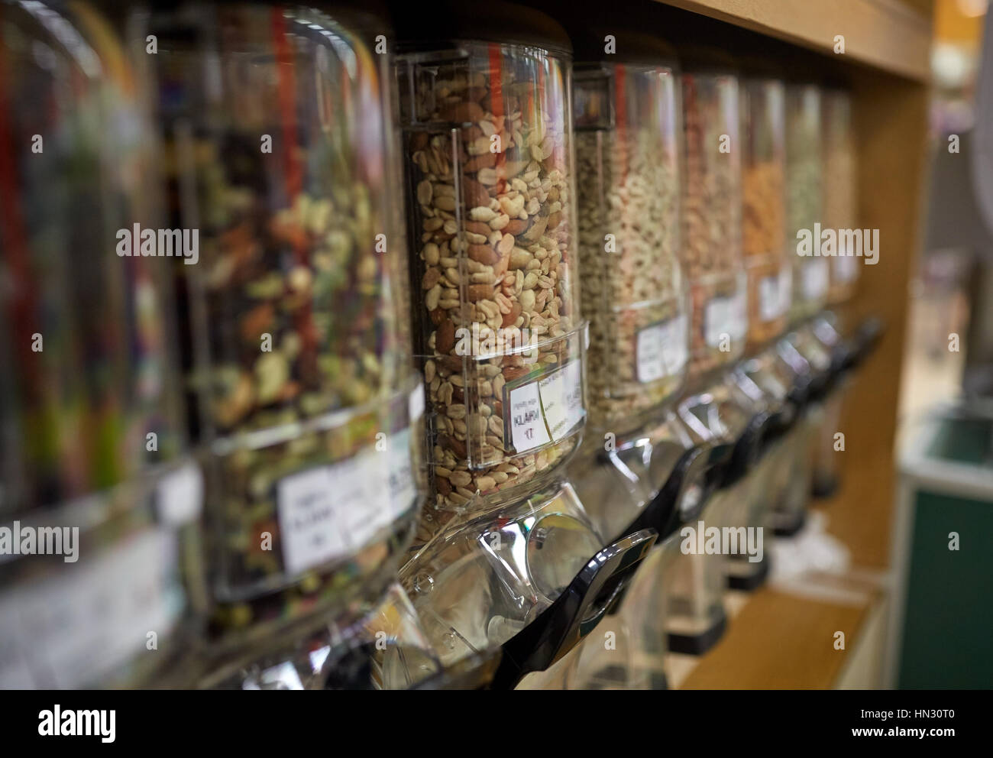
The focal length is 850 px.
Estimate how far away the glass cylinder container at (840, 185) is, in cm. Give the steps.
Edges: (843, 92), (841, 302)
Actual size ≈ 31.5 cm
Apparent size = √((843 - 841)² + (302 - 92)²) = 210 px
Distance = focal length × actual size / apparent size = 850 × 31.5 / 210 = 127.5 cm
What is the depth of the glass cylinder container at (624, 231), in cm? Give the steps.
Edges: (624, 36), (636, 417)
Actual size ≈ 30.0 cm
Apparent size = √((636 - 624)² + (417 - 36)²) = 381 px
Distance = focal length × actual size / apparent size = 850 × 30.0 / 381 = 66.9 cm
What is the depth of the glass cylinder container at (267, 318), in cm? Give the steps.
Edges: (247, 0), (304, 617)
Actual size ≈ 23.9 cm
Apparent size = √((304 - 247)² + (617 - 0)²) = 620 px
Distance = focal length × actual size / apparent size = 850 × 23.9 / 620 = 32.8 cm
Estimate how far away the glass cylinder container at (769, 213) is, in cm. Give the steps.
Edges: (760, 80), (771, 339)
Actual size ≈ 29.1 cm
Apparent size = √((771 - 760)² + (339 - 80)²) = 259 px
Distance = focal length × actual size / apparent size = 850 × 29.1 / 259 = 95.5 cm
